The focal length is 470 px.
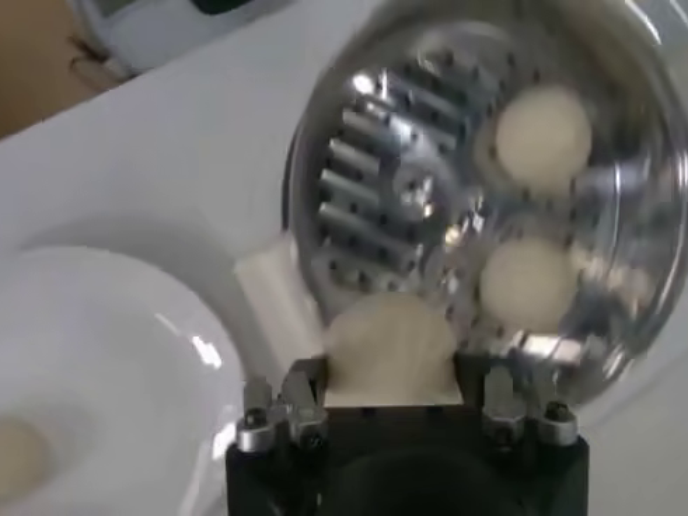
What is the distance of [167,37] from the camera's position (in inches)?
37.67

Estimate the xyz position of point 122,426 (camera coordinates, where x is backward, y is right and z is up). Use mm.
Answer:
(-481, -220, -169)

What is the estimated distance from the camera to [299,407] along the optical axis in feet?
0.535

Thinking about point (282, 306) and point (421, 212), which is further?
point (421, 212)

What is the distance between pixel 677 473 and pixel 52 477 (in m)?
0.739

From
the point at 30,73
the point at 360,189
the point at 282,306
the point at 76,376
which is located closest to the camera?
the point at 282,306

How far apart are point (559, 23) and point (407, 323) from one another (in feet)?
0.814

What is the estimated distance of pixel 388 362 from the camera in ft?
0.741

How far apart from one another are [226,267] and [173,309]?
0.065 meters

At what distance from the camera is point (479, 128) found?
36.1 centimetres

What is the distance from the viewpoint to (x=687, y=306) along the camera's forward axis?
56.8 cm

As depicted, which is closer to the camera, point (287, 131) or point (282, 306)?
point (282, 306)

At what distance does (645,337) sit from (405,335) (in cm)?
20.1

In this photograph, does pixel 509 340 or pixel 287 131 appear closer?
pixel 509 340

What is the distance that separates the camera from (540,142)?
327 millimetres

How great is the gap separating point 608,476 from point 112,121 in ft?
2.295

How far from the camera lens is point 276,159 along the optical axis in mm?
492

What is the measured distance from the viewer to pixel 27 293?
45.3 centimetres

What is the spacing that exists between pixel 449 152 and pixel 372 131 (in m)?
0.063

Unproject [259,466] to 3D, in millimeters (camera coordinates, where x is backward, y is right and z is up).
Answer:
(-136, -24, -60)

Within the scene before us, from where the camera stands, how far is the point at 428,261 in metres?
0.363

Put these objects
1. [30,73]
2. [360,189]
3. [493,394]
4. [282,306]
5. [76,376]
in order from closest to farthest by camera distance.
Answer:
[493,394] < [282,306] < [360,189] < [76,376] < [30,73]

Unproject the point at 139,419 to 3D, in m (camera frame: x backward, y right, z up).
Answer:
(-0.482, -0.205, -0.163)
